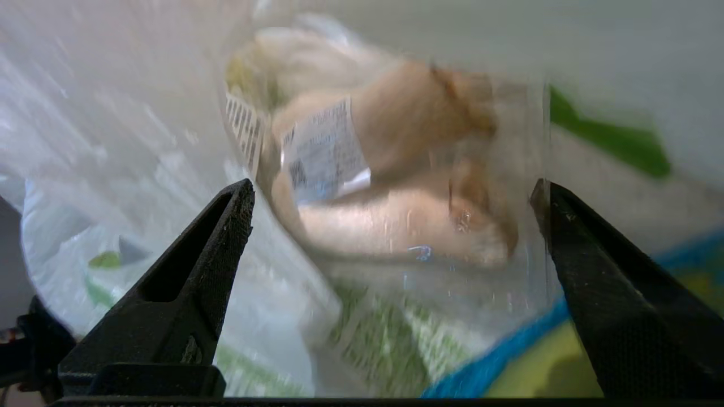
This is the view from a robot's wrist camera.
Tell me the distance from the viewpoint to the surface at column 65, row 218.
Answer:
The estimated depth of the surface at column 65, row 218 from the camera is 21.1cm.
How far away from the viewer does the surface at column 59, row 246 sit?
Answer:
Looking through the camera, the surface at column 59, row 246 is about 21.3cm away.
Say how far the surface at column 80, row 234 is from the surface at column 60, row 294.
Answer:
The direct distance between the surface at column 80, row 234 and the surface at column 60, row 294 works out to 4.0cm.
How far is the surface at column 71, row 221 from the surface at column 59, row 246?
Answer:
Measured point to point, the surface at column 71, row 221 and the surface at column 59, row 246 are 1.7cm apart.
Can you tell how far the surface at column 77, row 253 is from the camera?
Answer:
The z-distance from the camera to the surface at column 77, row 253 is 21.0cm.
